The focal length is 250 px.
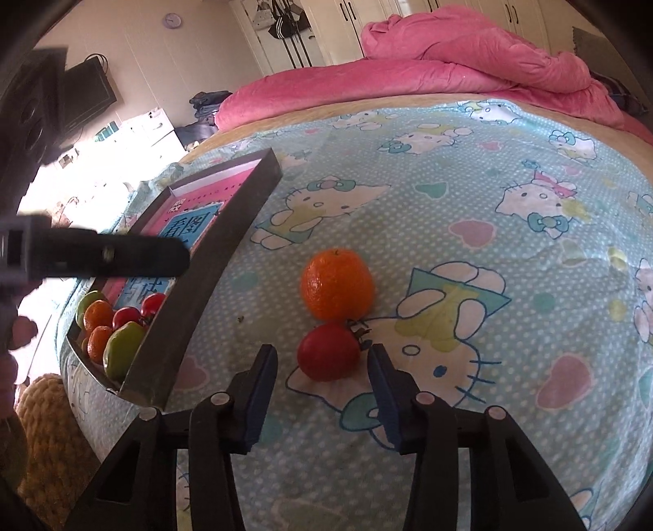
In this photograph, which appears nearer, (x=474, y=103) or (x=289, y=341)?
(x=289, y=341)

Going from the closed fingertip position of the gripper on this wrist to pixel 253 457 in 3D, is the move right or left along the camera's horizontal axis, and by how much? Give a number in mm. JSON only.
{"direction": "left", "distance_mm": 38}

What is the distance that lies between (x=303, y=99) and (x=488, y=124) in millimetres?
513

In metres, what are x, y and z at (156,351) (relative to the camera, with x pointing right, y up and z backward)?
(-0.115, -0.045, -0.140)

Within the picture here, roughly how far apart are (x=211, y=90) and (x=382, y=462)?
281.9cm

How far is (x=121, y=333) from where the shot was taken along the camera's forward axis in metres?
0.137

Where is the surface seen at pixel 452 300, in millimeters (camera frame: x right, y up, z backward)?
(74, -8, -130)

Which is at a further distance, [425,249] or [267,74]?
[267,74]

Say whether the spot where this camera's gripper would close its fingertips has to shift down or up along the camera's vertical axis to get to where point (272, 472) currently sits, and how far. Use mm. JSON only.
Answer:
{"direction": "down", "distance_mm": 56}

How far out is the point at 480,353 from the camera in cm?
10.6

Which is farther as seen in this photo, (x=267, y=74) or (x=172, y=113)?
(x=267, y=74)

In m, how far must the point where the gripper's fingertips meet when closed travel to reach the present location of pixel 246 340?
0.056

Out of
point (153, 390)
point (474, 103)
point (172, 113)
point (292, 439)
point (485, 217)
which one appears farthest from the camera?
point (172, 113)

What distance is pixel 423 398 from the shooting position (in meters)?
0.073

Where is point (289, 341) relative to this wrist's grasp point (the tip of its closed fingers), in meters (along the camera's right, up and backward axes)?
(-0.021, 0.003, -0.017)

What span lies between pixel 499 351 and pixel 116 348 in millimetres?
238

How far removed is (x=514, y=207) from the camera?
153mm

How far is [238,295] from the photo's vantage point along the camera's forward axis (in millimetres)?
179

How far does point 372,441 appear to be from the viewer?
98mm

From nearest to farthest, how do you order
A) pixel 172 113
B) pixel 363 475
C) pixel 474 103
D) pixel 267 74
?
pixel 363 475
pixel 474 103
pixel 172 113
pixel 267 74

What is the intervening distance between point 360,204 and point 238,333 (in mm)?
143

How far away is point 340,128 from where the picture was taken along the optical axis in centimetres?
35.9

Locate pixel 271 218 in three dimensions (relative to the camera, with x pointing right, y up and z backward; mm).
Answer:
(-50, 64, -230)

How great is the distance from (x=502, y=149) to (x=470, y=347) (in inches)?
10.06

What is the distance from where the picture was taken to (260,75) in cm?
232.9

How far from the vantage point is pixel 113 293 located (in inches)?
9.82

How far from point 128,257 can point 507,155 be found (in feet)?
1.097
